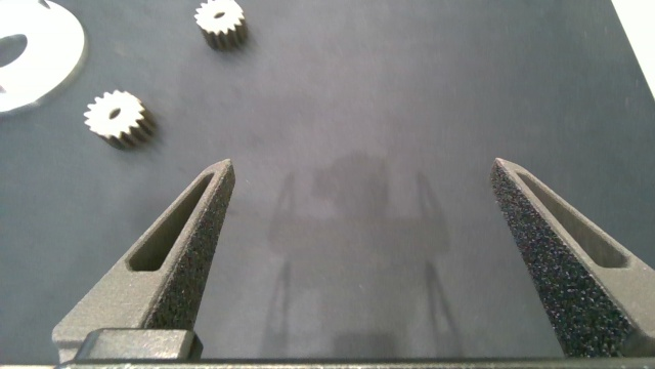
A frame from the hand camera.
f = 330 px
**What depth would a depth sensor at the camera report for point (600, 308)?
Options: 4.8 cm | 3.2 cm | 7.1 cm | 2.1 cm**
7.1 cm

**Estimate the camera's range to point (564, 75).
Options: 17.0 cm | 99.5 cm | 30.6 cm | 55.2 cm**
30.6 cm

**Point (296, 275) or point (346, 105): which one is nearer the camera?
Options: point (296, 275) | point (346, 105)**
point (296, 275)

